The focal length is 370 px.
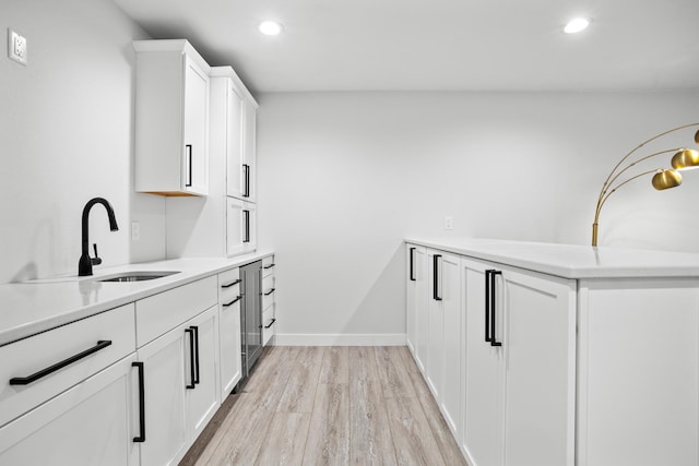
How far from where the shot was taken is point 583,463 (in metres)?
0.80

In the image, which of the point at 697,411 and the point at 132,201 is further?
the point at 132,201

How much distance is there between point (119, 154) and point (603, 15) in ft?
9.82

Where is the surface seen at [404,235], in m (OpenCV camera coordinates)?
(0.51, 0.02, 3.42)

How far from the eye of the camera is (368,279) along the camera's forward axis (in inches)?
135

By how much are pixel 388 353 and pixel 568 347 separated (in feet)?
8.23

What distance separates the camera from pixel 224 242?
2.58 m

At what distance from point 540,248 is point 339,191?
2117 millimetres

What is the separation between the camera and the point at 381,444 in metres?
1.79

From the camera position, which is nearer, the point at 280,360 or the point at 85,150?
the point at 85,150

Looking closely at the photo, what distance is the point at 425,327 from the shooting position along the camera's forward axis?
244 centimetres

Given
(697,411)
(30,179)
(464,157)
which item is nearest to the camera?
(697,411)

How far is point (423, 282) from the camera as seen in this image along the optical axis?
2553 mm

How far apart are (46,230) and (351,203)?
2282 millimetres

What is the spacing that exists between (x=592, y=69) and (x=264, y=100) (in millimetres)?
2804

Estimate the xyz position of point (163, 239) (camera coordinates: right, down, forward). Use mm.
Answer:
(-1283, 45, 2543)

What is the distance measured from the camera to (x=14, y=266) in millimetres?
1409

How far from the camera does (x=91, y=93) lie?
6.05 feet

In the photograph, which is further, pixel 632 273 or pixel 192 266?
pixel 192 266

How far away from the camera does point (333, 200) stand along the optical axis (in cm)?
342

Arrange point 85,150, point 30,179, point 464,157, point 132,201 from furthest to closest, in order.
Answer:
point 464,157 > point 132,201 > point 85,150 > point 30,179

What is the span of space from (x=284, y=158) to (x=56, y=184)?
1.97 meters

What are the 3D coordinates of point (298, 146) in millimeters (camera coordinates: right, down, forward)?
(-469, -798, 3412)
